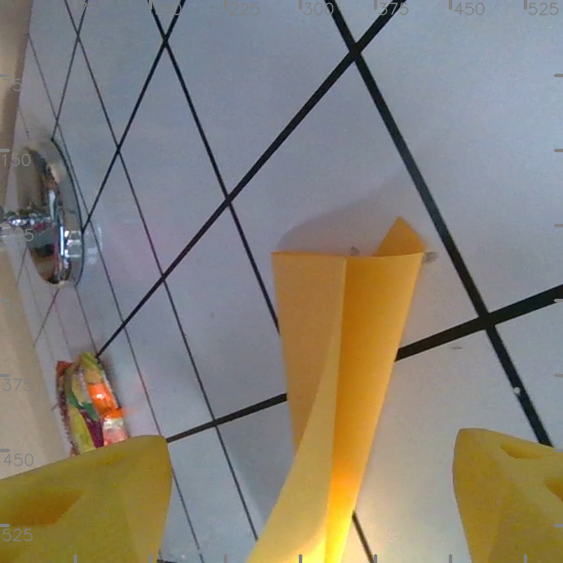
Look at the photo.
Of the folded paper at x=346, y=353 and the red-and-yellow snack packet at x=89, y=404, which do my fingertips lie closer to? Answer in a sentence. Between the folded paper at x=346, y=353 and the red-and-yellow snack packet at x=89, y=404, my fingertips are closest to the folded paper.
